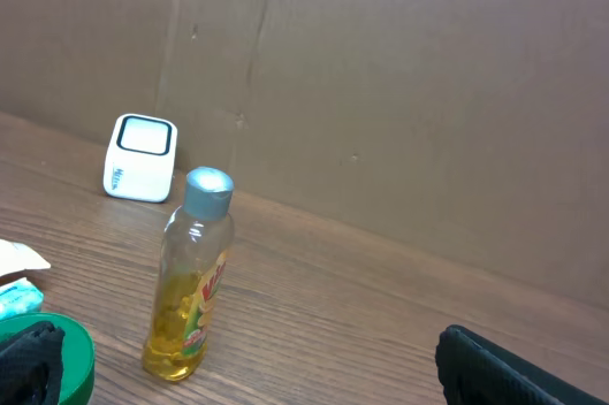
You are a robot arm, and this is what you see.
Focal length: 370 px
**If the image is split into two equal columns numbered 0 and 1 from the left, which holds the green-lidded jar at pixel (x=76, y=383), column 0 or column 1?**
column 0

**A box must be placed so both the bottle at pixel (x=199, y=229) and the green-lidded jar are to its left in the image. Which one should it sit just beside, the bottle at pixel (x=199, y=229) or the green-lidded jar?**
the bottle

